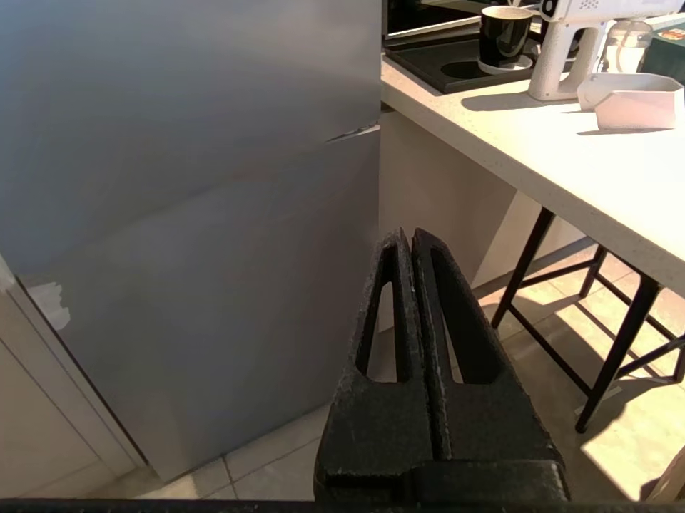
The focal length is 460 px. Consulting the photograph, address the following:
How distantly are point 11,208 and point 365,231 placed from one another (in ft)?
2.00

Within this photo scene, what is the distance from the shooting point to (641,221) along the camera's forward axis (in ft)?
1.69

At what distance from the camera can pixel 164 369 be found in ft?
3.11

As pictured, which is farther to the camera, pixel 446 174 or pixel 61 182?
pixel 446 174

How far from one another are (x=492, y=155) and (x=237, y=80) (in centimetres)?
38.9

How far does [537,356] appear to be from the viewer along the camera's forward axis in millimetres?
1428

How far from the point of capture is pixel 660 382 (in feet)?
4.41

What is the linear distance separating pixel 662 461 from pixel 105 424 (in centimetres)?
139.6

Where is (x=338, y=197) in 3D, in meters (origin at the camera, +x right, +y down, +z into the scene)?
(-0.007, -0.116, 0.913)

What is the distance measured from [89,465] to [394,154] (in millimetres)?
1028

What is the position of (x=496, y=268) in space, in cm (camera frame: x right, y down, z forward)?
(51.8, 3.9, 153.2)

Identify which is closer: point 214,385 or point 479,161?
point 479,161

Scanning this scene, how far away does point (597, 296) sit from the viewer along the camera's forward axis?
1.59 m

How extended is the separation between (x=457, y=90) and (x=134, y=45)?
1.711ft

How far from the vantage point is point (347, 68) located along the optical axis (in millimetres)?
759

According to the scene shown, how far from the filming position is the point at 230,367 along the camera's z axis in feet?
3.42

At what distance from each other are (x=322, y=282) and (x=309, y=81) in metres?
0.44

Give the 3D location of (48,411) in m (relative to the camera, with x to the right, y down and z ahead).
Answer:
(-0.603, 0.319, 0.986)

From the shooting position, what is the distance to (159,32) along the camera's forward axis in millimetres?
605

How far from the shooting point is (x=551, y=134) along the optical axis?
2.251 ft
